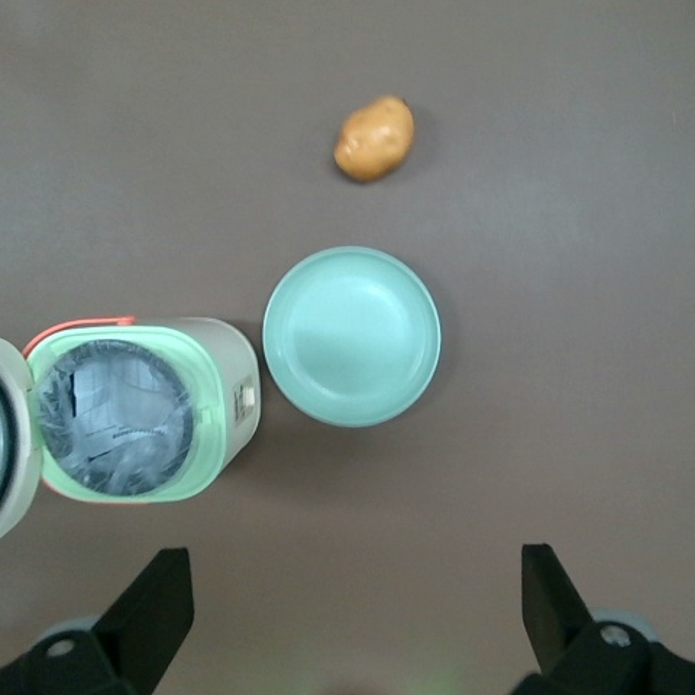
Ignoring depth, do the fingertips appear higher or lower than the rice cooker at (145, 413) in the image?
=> lower
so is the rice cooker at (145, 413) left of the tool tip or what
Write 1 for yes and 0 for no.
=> 1
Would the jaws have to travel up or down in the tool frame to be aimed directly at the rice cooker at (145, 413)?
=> down
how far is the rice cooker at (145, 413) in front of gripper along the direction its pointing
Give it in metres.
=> around 0.343 meters
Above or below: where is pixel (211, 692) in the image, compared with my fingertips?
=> below
